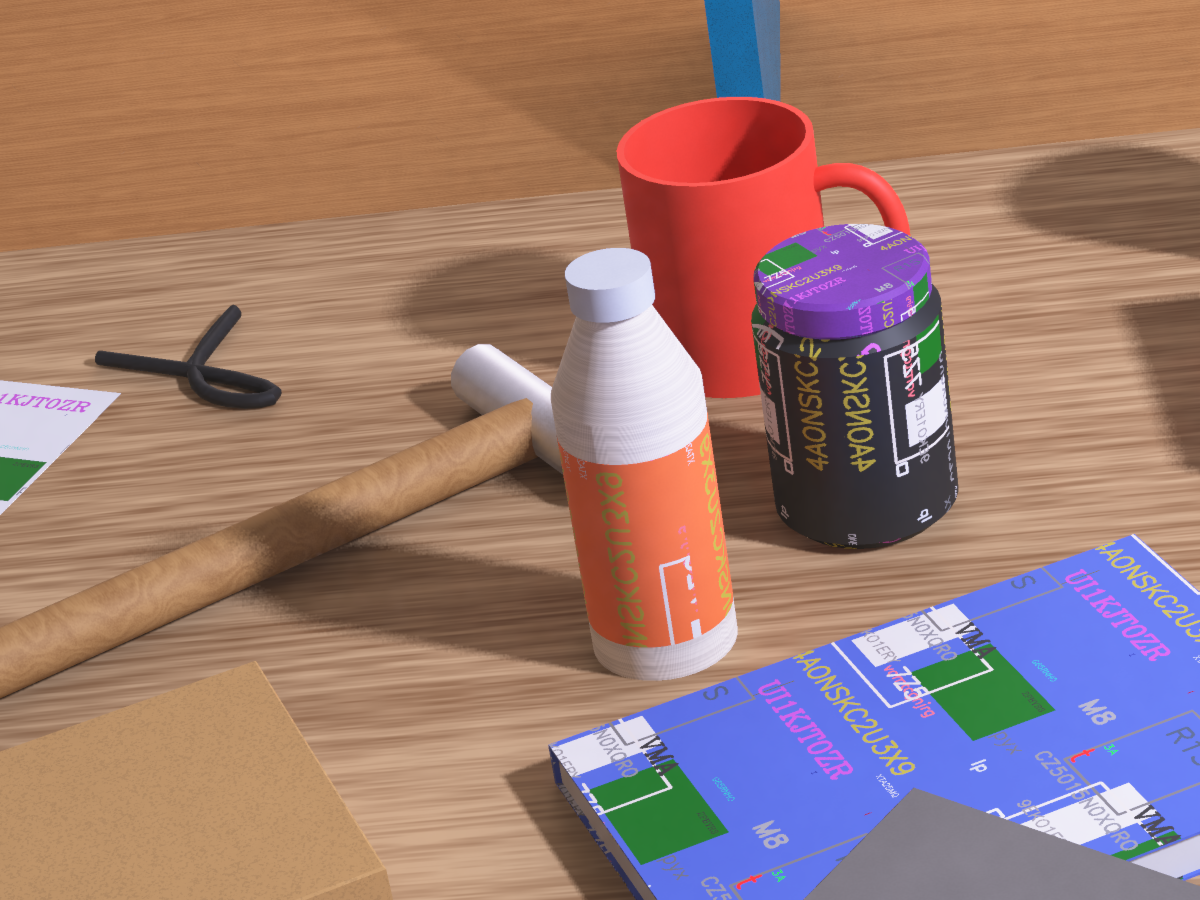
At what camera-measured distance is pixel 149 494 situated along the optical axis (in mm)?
1294

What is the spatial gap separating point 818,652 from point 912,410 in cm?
10.8

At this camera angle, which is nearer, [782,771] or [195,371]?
[782,771]

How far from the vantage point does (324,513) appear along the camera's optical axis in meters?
1.22

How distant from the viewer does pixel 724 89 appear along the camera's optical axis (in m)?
2.78

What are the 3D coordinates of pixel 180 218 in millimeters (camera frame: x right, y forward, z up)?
(-418, 3076, 231)

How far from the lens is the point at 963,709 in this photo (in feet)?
3.48

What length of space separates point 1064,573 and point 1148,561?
3.1 centimetres

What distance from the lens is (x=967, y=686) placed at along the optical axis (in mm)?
1071

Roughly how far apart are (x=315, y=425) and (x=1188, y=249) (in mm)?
388

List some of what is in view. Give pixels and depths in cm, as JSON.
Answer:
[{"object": "bottle", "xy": [640, 478], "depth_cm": 108.4}, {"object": "hammer", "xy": [296, 525], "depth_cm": 121.5}]

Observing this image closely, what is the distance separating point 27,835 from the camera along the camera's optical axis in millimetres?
1022

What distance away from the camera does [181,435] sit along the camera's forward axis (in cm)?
133.3

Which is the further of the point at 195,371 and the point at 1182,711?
the point at 195,371

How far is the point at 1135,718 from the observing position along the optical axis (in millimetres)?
1042

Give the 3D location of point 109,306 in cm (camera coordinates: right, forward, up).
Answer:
(-23.0, 144.6, 6.7)

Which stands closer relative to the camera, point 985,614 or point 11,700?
point 985,614

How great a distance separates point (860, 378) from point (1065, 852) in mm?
285
